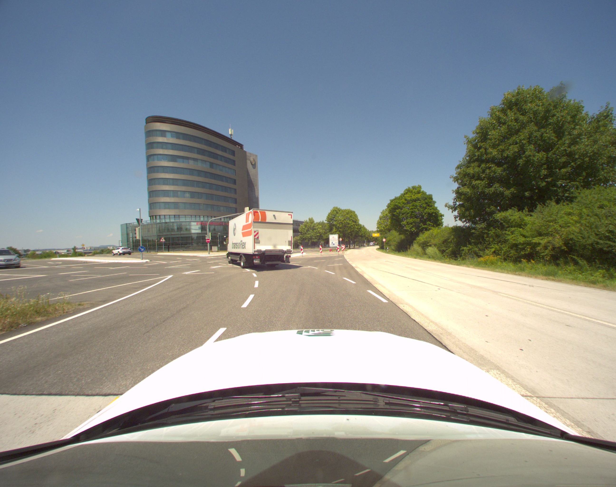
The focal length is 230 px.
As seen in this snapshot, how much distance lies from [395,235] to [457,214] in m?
29.7

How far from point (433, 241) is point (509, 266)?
12.6 meters

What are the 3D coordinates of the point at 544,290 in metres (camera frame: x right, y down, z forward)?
(7.48, 1.53, 7.44)

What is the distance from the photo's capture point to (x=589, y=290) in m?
7.36

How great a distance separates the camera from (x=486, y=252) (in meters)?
18.5

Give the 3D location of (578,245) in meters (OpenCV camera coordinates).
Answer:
(13.41, 0.14, 11.60)

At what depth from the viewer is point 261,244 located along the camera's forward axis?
515 inches

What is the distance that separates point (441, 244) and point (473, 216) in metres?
6.35

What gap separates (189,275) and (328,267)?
806 cm

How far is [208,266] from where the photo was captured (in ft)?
58.6

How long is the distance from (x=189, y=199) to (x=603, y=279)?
8042 centimetres

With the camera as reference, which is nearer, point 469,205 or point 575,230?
point 575,230

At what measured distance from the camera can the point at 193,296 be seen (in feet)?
22.9

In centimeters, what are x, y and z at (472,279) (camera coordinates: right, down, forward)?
(671, 155, 963)

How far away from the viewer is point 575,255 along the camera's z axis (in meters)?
10.8

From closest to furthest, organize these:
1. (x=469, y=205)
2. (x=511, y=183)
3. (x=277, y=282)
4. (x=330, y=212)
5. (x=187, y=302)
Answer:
(x=187, y=302) < (x=277, y=282) < (x=511, y=183) < (x=469, y=205) < (x=330, y=212)

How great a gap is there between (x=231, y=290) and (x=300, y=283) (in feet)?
8.33

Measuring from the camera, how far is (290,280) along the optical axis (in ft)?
31.6

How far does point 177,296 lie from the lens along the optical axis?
704 cm

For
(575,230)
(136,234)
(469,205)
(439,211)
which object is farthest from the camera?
(439,211)

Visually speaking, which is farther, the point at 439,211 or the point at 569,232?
the point at 439,211

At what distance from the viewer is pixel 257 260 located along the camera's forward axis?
13130 mm
